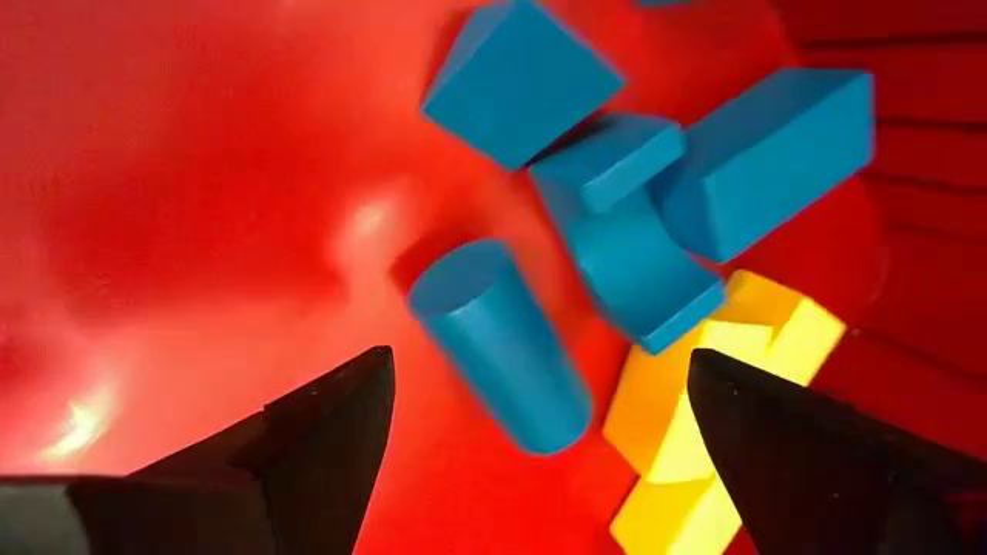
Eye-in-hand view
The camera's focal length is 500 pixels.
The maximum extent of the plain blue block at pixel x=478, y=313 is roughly 6.4 cm.
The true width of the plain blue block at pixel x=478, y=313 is 2.6 cm.
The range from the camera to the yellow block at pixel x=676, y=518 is 19.7 cm.
